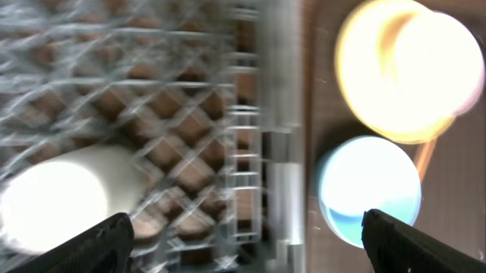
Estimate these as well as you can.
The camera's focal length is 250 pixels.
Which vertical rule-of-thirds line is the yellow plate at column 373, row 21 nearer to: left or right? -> right
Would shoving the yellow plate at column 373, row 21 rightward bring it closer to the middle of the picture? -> no
